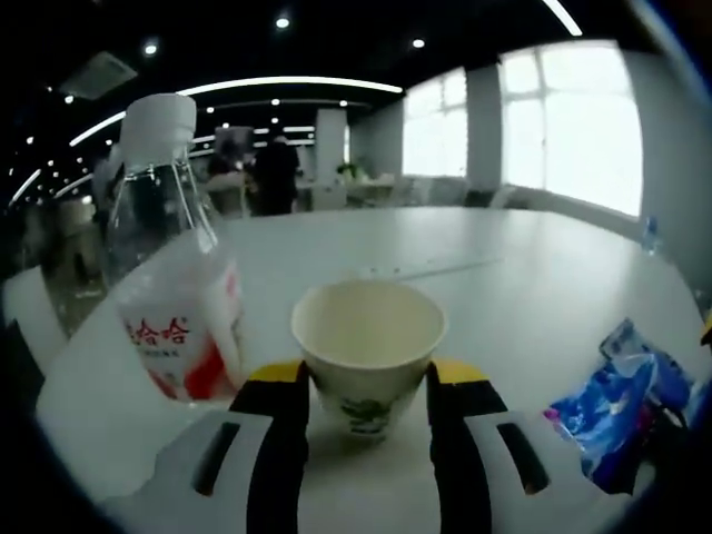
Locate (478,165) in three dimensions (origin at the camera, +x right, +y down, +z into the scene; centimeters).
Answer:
(147.0, -123.9, 264.2)

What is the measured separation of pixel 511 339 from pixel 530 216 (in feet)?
3.929

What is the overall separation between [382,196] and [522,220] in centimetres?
194.6

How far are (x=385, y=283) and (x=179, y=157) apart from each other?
0.117m

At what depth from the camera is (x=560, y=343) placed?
17.3 centimetres

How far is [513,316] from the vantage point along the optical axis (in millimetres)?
229

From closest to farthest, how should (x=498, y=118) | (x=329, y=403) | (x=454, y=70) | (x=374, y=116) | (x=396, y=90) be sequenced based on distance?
(x=329, y=403)
(x=498, y=118)
(x=454, y=70)
(x=396, y=90)
(x=374, y=116)

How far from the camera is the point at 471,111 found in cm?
249.9

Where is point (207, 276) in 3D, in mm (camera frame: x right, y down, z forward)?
(-56, 6, 70)

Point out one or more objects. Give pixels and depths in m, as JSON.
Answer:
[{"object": "paper cup", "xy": [368, 347], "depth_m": 0.132}, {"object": "bottle", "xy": [172, 261], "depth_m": 0.057}]

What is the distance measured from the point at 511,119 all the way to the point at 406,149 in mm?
2342

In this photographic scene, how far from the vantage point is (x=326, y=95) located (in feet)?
13.679

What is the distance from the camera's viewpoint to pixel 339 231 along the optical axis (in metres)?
0.578

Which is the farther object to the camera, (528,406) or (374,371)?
(528,406)

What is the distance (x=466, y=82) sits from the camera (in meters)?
2.373

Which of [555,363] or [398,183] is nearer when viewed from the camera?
[555,363]

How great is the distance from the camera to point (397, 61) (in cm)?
286.0

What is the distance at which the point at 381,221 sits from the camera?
2.285ft
